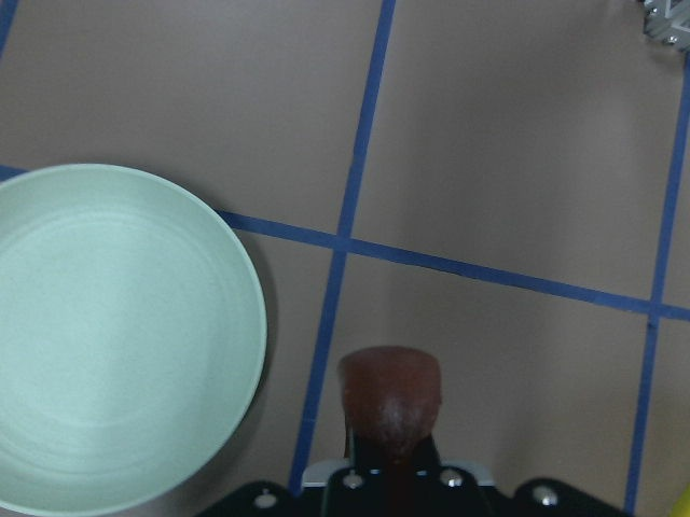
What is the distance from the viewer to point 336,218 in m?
0.339

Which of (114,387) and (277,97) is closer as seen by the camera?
(114,387)

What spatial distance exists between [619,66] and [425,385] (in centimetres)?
36.3

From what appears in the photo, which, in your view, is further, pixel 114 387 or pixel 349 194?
pixel 349 194

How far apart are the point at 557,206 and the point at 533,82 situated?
0.313 ft

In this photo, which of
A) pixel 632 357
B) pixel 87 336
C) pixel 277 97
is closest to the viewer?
pixel 87 336

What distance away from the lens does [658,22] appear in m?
0.378

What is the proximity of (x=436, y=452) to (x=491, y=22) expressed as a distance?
34.3 cm

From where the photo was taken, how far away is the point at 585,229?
37.1 centimetres

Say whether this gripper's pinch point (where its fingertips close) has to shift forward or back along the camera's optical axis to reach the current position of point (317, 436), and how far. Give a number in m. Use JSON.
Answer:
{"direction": "forward", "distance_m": 0.163}

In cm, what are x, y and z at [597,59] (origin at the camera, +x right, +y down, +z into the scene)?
(19.2, -15.4, 38.6)

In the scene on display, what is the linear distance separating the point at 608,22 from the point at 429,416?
0.387 meters

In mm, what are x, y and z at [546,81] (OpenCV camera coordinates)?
(148, -133, 376)

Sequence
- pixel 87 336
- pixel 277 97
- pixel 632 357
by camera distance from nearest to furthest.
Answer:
pixel 87 336
pixel 277 97
pixel 632 357

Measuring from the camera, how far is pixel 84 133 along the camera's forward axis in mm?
315

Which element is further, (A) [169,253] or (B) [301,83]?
(B) [301,83]

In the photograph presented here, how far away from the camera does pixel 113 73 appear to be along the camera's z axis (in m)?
0.321

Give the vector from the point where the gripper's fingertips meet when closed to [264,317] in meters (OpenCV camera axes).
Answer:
(-0.063, -0.023, 0.137)

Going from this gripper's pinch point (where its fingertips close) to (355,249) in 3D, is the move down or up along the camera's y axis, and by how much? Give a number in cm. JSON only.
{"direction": "up", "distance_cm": 6.4}

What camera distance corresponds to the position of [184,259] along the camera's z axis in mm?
315

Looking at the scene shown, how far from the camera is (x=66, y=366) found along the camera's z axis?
298 mm

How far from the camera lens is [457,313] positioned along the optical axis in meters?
0.348

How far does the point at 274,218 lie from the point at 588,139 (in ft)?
0.801

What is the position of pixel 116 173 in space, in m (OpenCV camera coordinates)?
(-0.136, -0.049, 0.292)

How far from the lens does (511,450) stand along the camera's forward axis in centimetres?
34.6

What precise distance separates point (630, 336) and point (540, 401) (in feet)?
0.284

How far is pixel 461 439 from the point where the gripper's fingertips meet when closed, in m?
0.202
